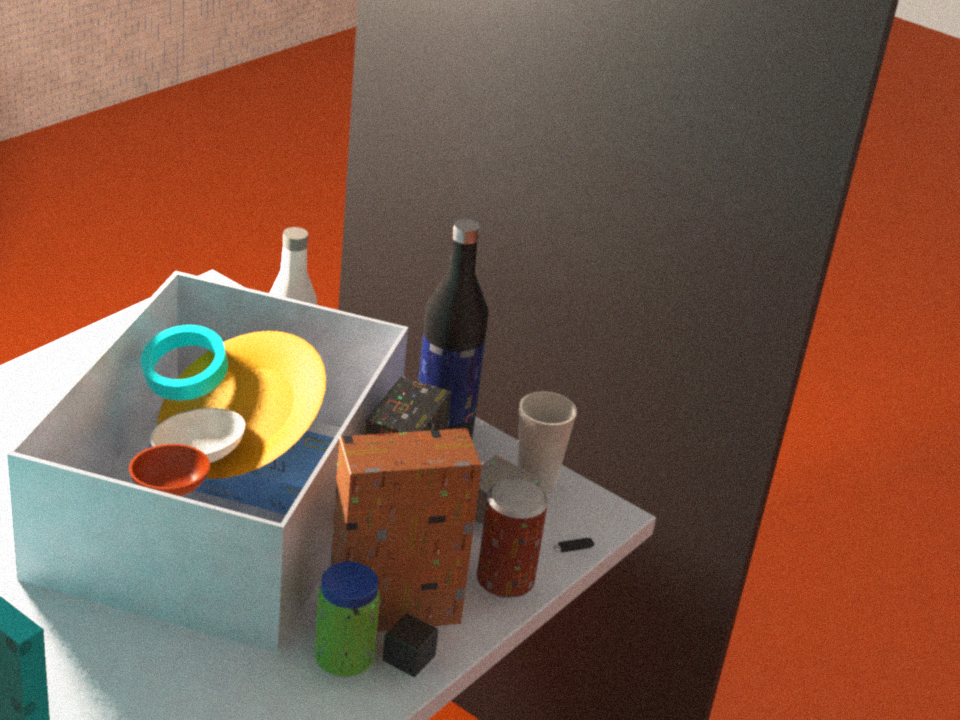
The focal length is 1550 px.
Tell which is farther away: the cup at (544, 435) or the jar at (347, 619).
The cup
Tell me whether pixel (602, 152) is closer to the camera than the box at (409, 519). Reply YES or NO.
NO
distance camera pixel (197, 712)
Roughly 1.53 m
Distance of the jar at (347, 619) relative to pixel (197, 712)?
Roughly 0.17 m
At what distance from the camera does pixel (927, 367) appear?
Roughly 3.88 m
